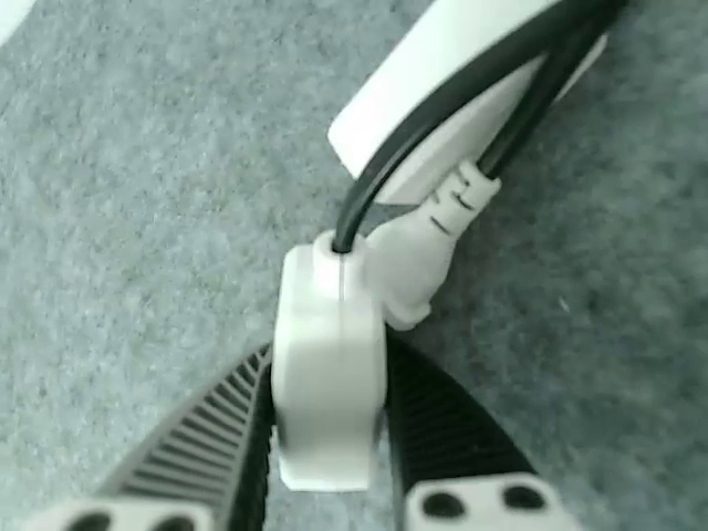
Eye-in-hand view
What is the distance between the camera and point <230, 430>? 3.6 in.
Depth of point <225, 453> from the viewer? 3.4 in.
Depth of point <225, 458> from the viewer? 3.4 in.
